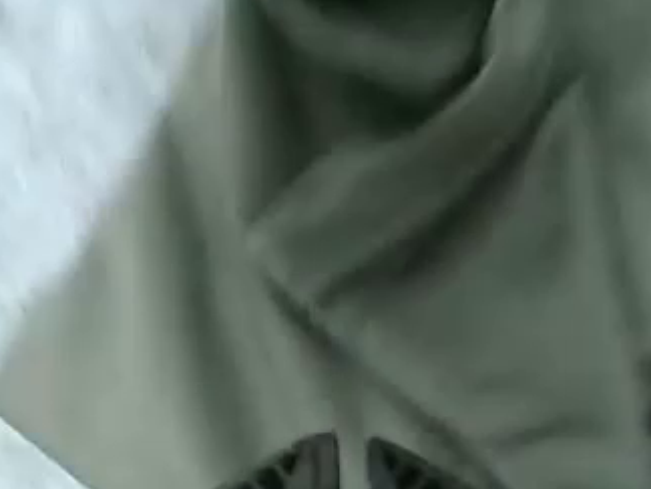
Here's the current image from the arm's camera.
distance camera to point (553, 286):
7 inches.
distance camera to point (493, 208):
8 inches.
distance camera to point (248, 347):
8 inches.
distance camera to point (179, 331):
8 inches.
